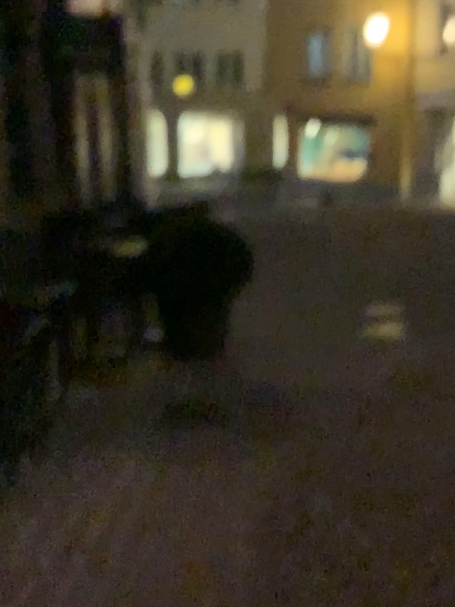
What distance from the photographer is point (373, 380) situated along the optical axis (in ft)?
15.0

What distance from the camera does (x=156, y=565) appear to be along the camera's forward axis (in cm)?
329

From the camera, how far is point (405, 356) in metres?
4.81

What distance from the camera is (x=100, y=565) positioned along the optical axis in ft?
10.8

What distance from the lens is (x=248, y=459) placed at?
13.0 ft

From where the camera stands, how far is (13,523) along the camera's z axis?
372 cm

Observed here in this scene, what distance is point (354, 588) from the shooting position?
296 centimetres

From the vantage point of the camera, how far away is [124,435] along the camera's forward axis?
4260mm

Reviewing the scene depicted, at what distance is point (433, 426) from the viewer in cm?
399
